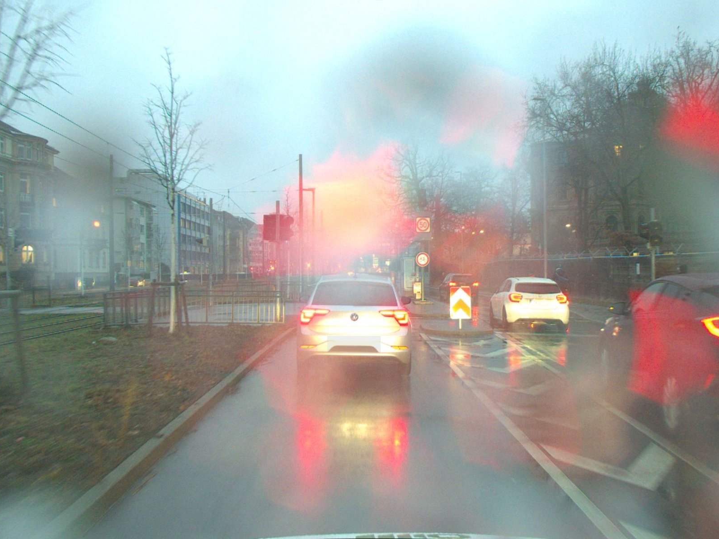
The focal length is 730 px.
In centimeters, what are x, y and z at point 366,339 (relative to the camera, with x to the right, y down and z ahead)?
(10, 91, 989)

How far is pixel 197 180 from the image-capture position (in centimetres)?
1690

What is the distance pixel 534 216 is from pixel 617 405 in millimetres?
9603

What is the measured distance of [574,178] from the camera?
1785 centimetres

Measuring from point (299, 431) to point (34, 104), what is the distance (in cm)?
497

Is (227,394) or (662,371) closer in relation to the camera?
(662,371)

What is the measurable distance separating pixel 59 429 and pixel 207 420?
54.0 inches

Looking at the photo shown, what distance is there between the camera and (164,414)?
7178 millimetres

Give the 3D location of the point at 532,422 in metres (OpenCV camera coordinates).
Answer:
(4.22, 3.57, 17.63)

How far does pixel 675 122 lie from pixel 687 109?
1.18m

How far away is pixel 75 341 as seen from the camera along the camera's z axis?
675 inches

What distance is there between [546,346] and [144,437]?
14701mm

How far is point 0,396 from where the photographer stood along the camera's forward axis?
750 centimetres

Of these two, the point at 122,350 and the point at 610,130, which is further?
the point at 610,130

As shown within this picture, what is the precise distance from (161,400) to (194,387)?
76 cm

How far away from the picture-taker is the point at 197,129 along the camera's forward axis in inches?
665

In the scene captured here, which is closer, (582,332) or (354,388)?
(354,388)

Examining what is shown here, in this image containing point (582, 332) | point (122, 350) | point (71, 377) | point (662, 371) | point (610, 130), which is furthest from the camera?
point (610, 130)

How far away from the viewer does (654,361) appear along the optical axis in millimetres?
7448

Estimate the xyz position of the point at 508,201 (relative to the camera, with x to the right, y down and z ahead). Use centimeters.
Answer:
(375, -163, 1812)

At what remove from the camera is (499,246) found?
18.2m

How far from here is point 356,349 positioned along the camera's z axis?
9853 mm

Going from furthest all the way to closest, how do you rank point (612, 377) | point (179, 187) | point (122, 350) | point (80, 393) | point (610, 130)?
point (610, 130) > point (179, 187) > point (122, 350) > point (612, 377) > point (80, 393)
